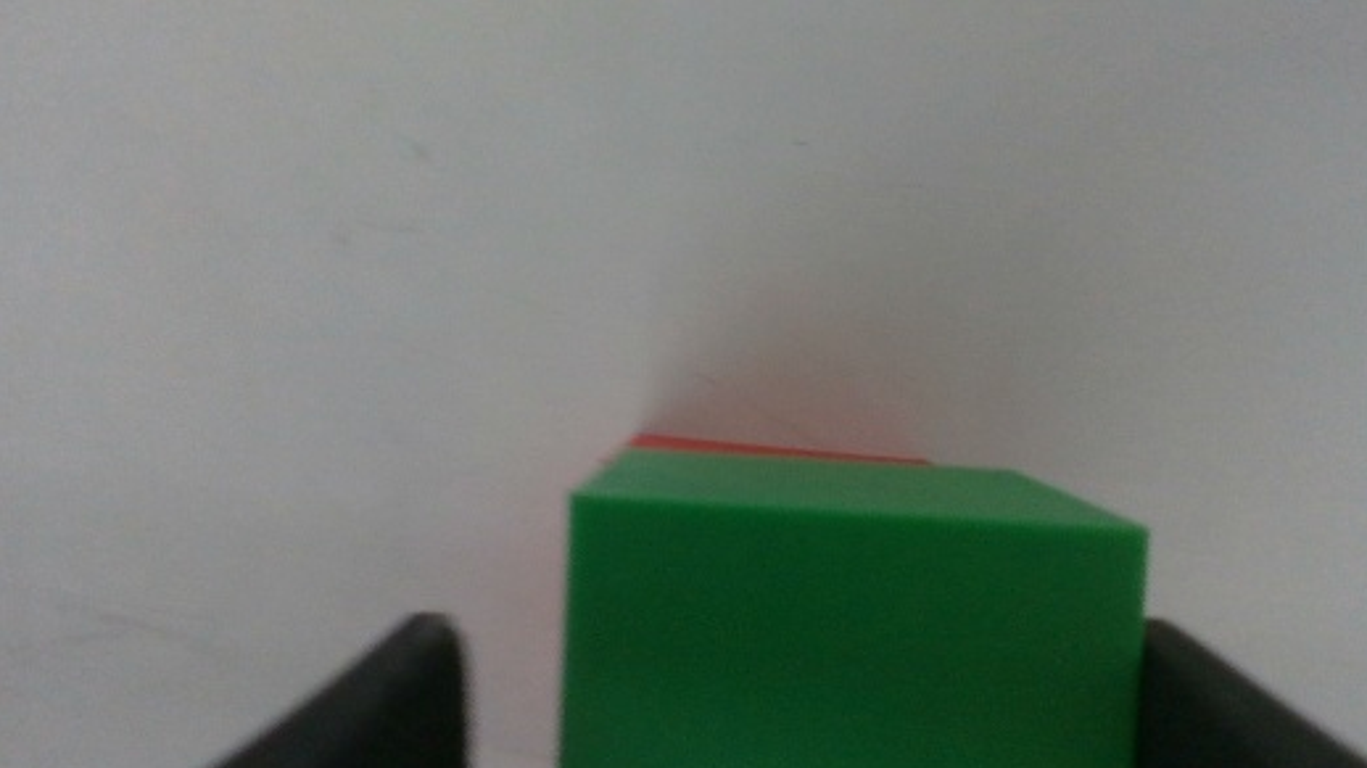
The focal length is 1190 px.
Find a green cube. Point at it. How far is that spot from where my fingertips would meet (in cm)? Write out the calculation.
Where the fingertips would meet: at (782, 703), depth ≈ 11.9 cm
Green cube: at (858, 624), depth ≈ 11.6 cm
Forward = object depth − fingertip depth = 11.6 − 11.9 = -0.3 cm
Right of the fingertips ≈ 0.7 cm
Down from the fingertips ≈ -0.8 cm
Total distance = √(forward² + right² + down²) = √((-0.3)² + 0.7² + (-0.8)²) = 1.1 cm
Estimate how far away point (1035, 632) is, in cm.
11.6
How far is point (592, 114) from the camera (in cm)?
20.1
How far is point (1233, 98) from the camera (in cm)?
20.3
